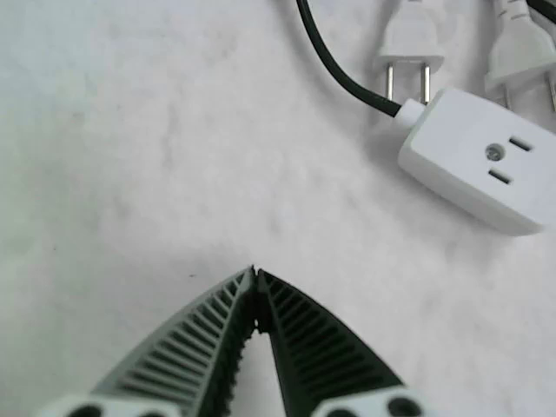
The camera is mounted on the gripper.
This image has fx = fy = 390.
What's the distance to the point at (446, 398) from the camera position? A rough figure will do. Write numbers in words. Twelve centimetres.
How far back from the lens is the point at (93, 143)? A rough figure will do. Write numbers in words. Fourteen centimetres.
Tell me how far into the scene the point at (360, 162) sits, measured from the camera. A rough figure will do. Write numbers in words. Thirteen centimetres.
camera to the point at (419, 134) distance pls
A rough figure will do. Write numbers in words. Twelve centimetres.
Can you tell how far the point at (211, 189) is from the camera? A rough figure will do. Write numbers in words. Thirteen centimetres.
